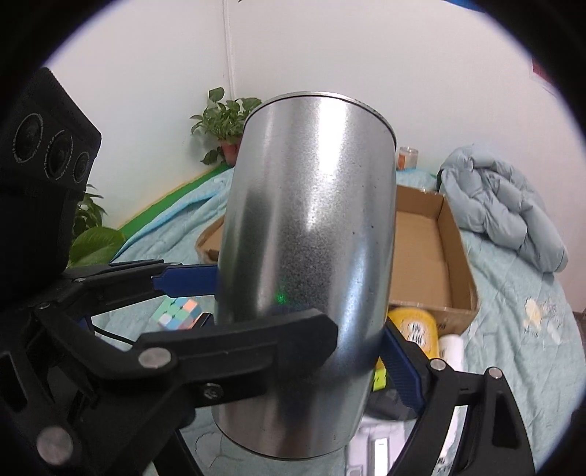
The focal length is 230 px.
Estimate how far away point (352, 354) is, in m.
0.075
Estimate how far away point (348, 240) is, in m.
0.077
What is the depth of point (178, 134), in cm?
79.9
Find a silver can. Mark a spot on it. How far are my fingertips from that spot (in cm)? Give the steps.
Where the fingertips would meet: at (296, 313), depth: about 12.9 cm
Silver can: at (310, 222), depth: about 7.5 cm
Ahead = object depth - fingertip depth = 7.5 - 12.9 = -5.4 cm
Right of the fingertips: about 0.4 cm
Down from the fingertips: about -4.6 cm
Total distance = sqrt(ahead^2 + right^2 + down^2) = sqrt((-5.4)^2 + 0.4^2 + (-4.6)^2) = 7.1 cm
